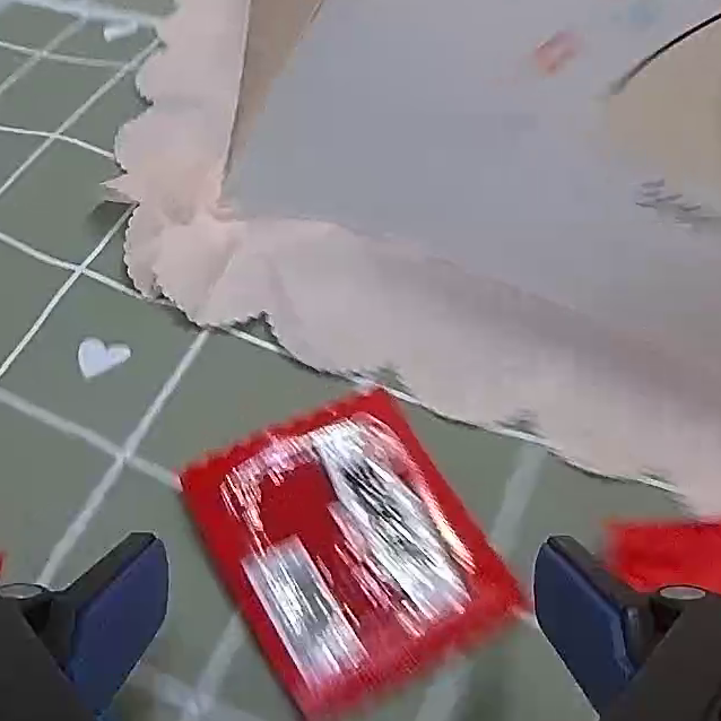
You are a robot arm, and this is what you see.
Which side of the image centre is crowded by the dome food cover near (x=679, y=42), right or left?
Right.
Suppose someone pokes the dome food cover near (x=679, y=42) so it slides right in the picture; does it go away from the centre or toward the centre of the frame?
Away from the centre.
